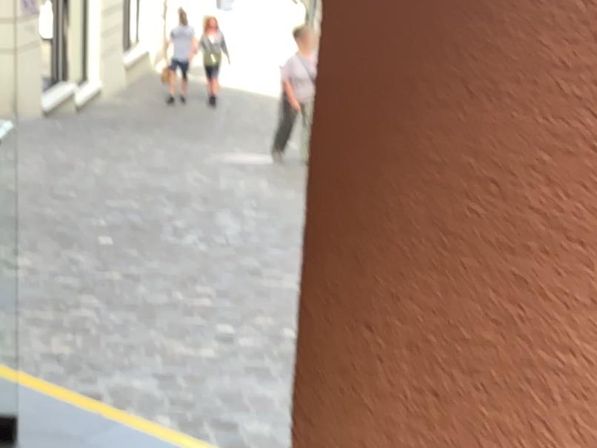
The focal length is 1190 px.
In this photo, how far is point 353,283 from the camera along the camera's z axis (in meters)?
2.14

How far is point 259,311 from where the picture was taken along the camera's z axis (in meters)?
4.92

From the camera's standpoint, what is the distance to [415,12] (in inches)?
77.3

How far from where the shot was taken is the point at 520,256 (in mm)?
1927

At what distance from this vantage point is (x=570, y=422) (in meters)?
1.93

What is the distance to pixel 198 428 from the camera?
384 centimetres

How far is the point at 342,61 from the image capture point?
206 centimetres

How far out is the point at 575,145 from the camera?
184 centimetres
